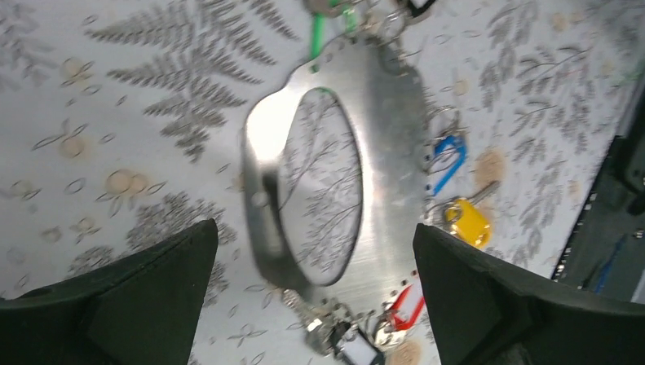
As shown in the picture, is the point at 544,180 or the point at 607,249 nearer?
the point at 544,180

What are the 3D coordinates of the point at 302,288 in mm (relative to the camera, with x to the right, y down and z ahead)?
(-12, 63, 207)

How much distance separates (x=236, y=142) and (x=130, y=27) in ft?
0.23

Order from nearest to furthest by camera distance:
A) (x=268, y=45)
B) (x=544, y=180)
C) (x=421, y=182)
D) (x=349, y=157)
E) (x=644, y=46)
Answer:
(x=268, y=45) < (x=349, y=157) < (x=421, y=182) < (x=544, y=180) < (x=644, y=46)

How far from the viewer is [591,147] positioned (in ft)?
0.95

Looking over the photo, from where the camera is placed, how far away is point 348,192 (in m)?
0.21

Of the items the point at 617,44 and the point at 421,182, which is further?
the point at 617,44

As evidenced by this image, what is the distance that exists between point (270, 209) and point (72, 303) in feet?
0.43

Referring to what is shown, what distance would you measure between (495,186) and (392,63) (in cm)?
12.2

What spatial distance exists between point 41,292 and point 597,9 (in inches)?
14.51

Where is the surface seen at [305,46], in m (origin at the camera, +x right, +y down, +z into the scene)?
(-0.009, -0.073, 0.187)

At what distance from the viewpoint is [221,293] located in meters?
0.19

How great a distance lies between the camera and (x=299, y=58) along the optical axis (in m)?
0.19

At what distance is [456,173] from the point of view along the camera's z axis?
0.24m

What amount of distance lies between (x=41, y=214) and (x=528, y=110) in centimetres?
30.3

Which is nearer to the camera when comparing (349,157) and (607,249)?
(349,157)

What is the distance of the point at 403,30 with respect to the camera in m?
0.21

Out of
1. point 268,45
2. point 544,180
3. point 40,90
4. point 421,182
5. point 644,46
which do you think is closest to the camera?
point 40,90

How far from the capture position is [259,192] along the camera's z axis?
18.9cm

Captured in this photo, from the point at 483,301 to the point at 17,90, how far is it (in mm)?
190

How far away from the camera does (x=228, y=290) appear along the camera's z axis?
190mm

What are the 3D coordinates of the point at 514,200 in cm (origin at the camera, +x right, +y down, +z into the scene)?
(14.6, 1.3, 26.5)

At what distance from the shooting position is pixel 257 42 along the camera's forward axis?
0.584 feet
